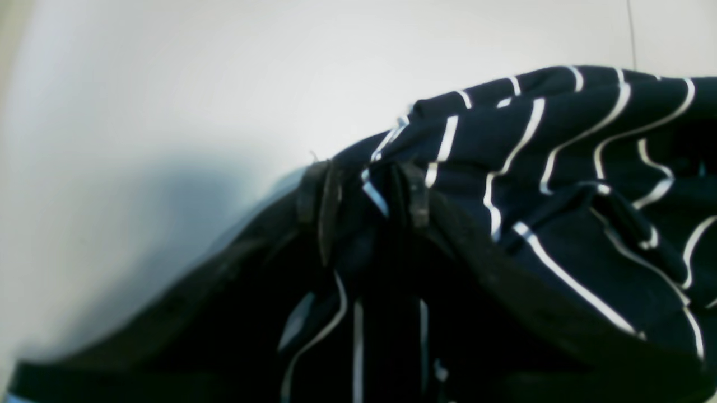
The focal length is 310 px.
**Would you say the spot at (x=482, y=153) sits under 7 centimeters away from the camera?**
no

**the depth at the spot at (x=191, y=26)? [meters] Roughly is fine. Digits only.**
0.10

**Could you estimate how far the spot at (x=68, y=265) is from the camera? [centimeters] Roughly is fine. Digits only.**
10

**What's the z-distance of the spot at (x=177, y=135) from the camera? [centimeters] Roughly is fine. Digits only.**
10

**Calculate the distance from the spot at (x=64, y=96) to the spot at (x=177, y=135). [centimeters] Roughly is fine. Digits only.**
4

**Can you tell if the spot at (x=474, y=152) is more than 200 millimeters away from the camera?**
no

